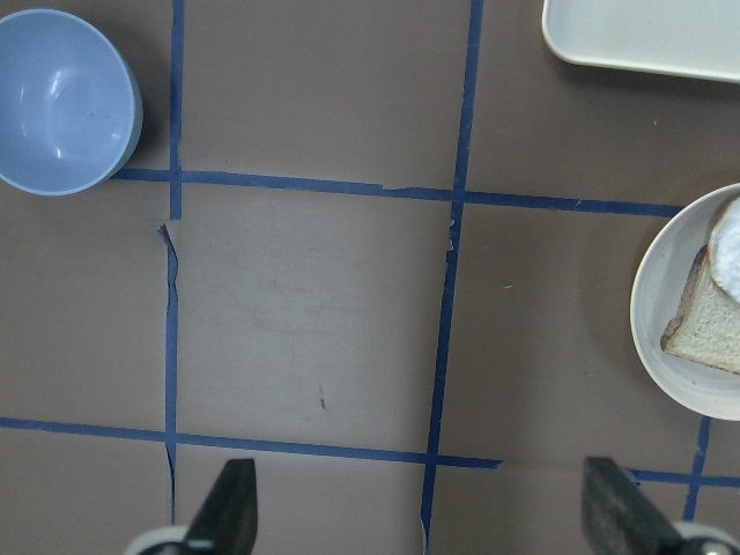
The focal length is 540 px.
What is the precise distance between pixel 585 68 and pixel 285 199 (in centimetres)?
26.7

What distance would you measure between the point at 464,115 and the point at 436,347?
0.198 m

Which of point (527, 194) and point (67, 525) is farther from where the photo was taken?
point (67, 525)

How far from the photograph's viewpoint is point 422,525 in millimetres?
498

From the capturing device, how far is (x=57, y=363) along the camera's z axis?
1.580ft

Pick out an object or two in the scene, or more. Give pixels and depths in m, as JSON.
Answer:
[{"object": "plate", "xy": [659, 313], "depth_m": 0.455}]

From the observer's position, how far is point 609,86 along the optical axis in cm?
43.3

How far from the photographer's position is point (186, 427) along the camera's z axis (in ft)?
1.602

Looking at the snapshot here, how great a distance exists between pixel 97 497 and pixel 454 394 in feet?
1.139

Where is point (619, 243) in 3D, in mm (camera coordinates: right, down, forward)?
(208, -31, 453)

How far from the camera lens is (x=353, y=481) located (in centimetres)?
49.3

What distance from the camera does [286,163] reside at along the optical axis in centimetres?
44.9

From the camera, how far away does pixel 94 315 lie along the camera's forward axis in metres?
0.473

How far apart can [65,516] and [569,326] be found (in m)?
0.499

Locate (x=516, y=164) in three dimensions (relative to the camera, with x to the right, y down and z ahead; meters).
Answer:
(0.119, -0.095, 0.445)

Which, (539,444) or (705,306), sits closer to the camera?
(705,306)

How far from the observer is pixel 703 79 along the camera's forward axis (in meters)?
0.430

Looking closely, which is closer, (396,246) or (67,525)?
(396,246)
